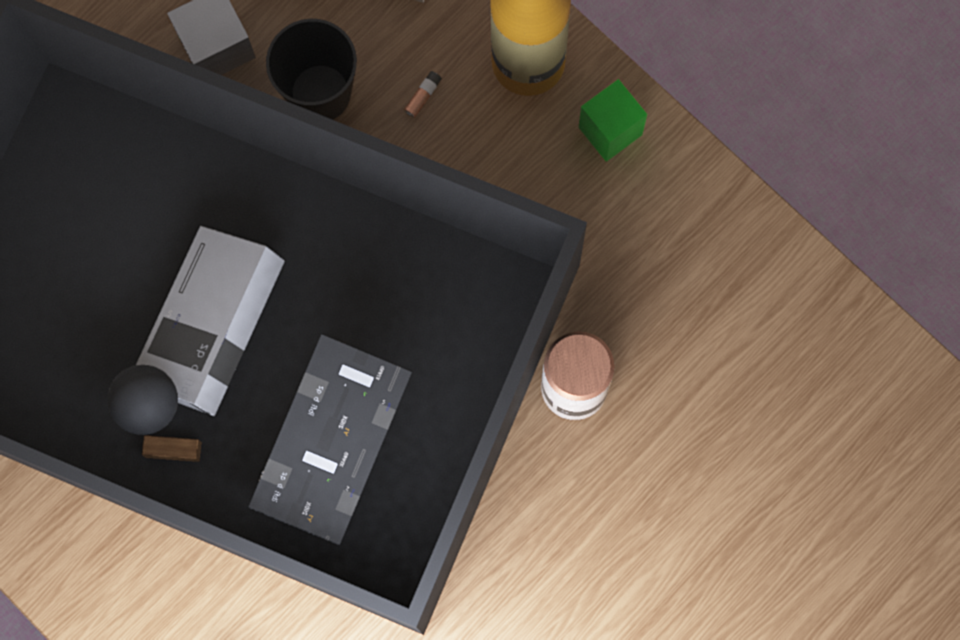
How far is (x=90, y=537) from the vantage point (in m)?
1.864

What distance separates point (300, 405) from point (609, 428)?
319 millimetres

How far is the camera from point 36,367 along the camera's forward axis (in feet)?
6.223

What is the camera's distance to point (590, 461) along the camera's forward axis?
1.874m

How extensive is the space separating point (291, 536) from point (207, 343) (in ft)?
0.677

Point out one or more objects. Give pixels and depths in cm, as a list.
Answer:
- can (577, 375): 176.8 cm
- box (211, 315): 184.6 cm

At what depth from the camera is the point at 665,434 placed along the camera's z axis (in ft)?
6.162

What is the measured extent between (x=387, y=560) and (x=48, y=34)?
611 millimetres

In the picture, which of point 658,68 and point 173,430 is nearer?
point 173,430

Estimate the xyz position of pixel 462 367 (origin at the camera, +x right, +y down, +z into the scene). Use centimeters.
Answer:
(-1.7, 4.7, 189.2)

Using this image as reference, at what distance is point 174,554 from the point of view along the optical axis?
1.860m

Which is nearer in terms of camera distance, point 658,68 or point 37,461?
point 37,461

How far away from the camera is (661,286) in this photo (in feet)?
6.264

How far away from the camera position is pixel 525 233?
72.03 inches

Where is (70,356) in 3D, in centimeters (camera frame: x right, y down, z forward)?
(-41.0, 3.7, 189.9)

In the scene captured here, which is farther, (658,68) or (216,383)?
(658,68)

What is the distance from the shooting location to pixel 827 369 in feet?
6.200

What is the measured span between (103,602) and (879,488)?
768mm
